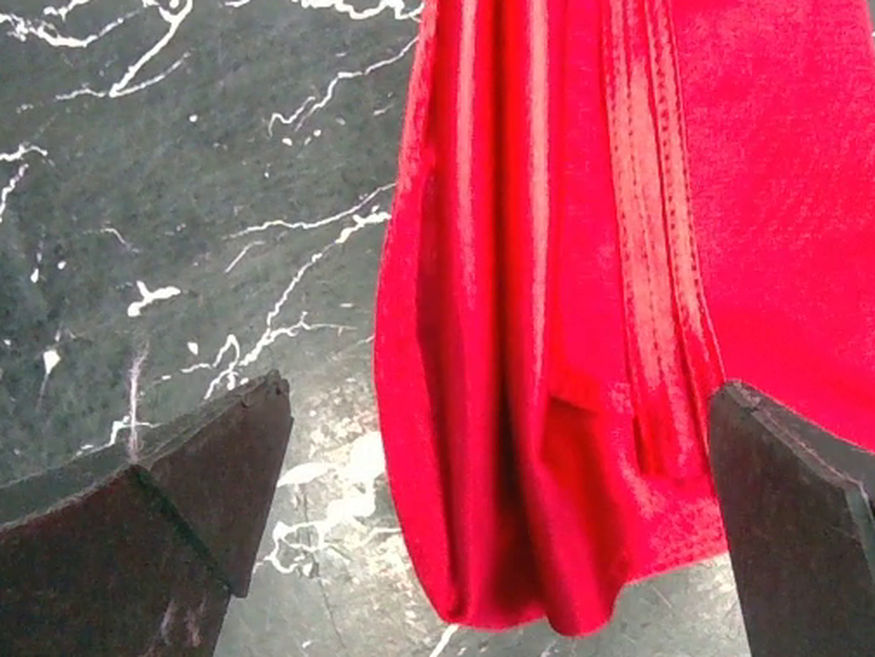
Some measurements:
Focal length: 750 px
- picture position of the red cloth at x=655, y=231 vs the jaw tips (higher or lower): higher
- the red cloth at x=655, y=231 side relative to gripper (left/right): right
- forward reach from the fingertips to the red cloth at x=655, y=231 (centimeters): 6.5
